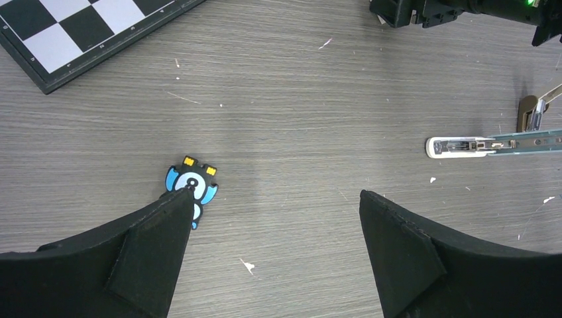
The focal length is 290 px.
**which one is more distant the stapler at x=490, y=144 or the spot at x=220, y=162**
stapler at x=490, y=144

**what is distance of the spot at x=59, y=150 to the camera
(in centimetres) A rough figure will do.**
28

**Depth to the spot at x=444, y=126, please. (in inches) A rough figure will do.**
16

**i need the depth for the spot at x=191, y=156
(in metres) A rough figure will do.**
0.32

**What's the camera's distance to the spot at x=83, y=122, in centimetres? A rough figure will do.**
29

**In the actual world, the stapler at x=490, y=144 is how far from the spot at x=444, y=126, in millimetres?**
67

